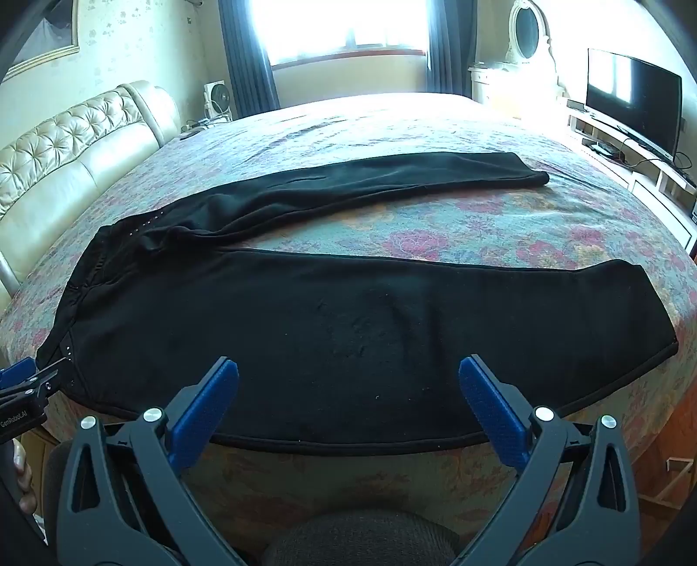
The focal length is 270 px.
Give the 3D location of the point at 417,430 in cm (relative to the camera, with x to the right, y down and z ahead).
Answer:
(4.1, 9.0, 13.9)

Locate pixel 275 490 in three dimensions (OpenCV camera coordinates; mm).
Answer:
(-46, 129, 122)

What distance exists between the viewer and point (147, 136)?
3.619 feet

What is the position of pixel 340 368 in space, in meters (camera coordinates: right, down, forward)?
(-0.007, 0.060, 0.174)

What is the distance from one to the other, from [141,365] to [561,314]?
1.237 ft

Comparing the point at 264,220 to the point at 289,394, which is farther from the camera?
the point at 264,220

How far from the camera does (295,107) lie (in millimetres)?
1265

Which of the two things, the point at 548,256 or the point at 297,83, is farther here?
the point at 297,83

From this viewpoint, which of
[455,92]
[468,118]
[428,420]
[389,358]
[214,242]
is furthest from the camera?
[455,92]

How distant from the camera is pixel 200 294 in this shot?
0.232 meters

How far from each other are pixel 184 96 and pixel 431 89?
2.691m

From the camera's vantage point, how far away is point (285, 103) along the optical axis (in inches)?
103.66

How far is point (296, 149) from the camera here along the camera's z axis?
1.914 ft

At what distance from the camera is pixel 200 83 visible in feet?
6.716

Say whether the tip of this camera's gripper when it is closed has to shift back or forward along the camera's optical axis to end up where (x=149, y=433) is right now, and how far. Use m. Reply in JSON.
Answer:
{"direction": "back", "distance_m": 0.080}

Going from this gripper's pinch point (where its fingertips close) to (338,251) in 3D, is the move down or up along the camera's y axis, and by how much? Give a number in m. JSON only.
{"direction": "up", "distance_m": 0.067}

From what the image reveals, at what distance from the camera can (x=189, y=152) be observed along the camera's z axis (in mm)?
881

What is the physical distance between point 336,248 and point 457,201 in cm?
18.0

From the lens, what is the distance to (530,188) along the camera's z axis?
35.1 cm

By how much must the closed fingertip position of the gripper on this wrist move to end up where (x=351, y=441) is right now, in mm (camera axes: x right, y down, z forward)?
(0, 57, 6)

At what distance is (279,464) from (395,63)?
3.480 meters

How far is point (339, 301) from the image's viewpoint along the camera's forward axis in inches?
8.43

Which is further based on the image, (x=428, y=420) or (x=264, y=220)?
(x=264, y=220)

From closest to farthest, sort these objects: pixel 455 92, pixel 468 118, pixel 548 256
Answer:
pixel 548 256
pixel 468 118
pixel 455 92

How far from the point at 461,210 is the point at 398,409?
260 mm

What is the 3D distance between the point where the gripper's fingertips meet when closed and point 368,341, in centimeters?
6.1

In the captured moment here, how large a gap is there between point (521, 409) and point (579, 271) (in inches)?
9.83
